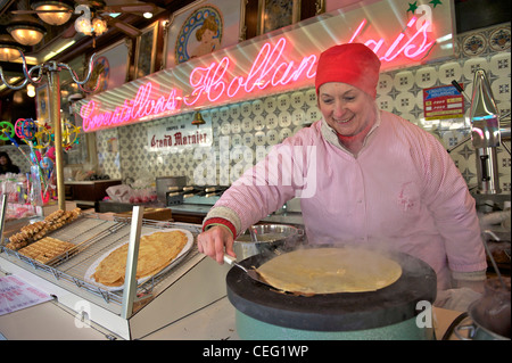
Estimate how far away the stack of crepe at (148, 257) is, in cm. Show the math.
Opposite edges: (93, 280), (188, 237)
Real size: about 42.2 cm
Apparent size = sqrt((188 - 93)^2 + (280 - 237)^2) = 104 px
Focal length: about 350 px
Depth = focal length * real size / apparent size = 350 * 42.2 / 104 = 142.0 cm
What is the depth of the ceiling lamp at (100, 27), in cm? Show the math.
Opposite edges: (98, 18), (98, 35)
Real size: about 20.1 cm
Apparent size = 35 - 18 = 17 px
Depth = focal length * real size / apparent size = 350 * 20.1 / 17 = 413.8 cm
